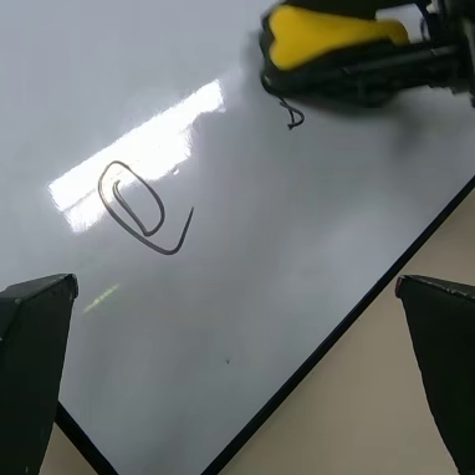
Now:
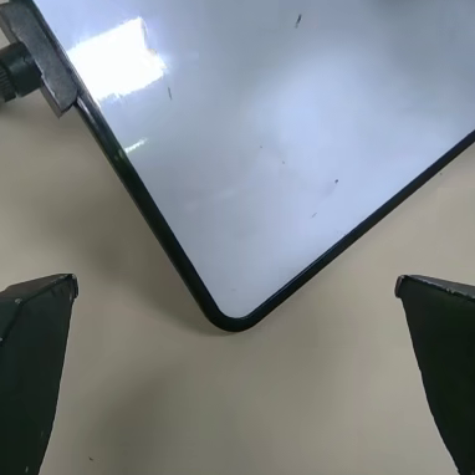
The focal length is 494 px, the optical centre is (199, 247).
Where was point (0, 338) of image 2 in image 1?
on the gripper
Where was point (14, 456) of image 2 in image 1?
on the gripper
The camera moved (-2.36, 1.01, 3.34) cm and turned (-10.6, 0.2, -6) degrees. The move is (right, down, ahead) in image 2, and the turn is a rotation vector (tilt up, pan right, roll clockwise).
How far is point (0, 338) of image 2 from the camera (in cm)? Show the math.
Same point in image 1: it moves with the camera, so can't triangulate
Depth ≈ 6.8 cm
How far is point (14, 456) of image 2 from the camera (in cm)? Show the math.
Same point in image 1: it moves with the camera, so can't triangulate
Depth ≈ 6.9 cm
